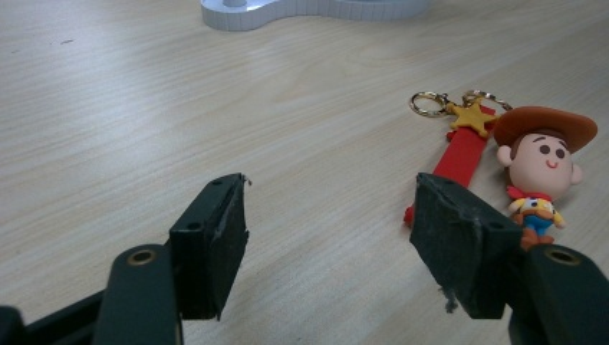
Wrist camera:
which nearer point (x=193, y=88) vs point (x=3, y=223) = point (x=3, y=223)
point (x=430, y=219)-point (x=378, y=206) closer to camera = point (x=430, y=219)
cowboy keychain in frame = true
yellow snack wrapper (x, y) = yellow snack wrapper not found
